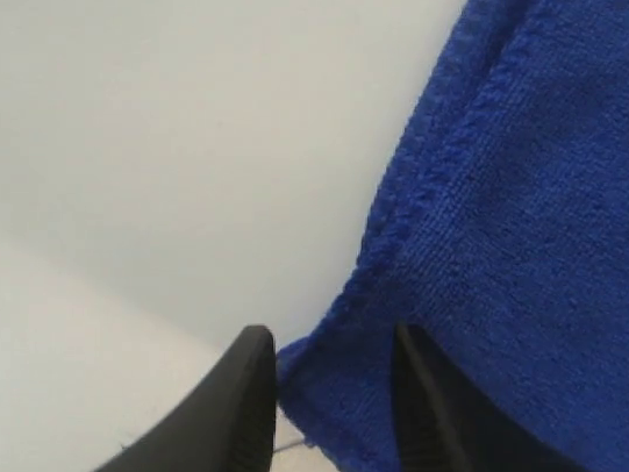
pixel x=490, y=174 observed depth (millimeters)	129
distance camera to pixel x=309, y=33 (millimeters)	135
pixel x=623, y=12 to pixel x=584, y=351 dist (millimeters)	77
